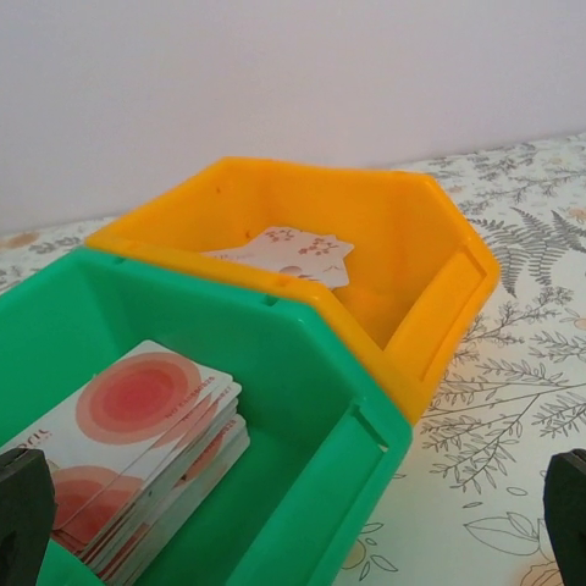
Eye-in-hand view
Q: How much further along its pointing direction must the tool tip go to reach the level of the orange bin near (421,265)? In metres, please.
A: That'd be 0.20 metres.
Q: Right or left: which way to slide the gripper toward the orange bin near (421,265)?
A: Right, I think.
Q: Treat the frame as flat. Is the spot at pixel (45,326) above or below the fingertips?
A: The spot at pixel (45,326) appears above the fingertips in the frame.
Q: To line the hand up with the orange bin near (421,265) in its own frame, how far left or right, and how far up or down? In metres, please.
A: Move 0.07 metres right and 0.04 metres down.
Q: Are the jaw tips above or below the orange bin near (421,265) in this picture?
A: In the picture, the jaw tips are below the orange bin near (421,265).
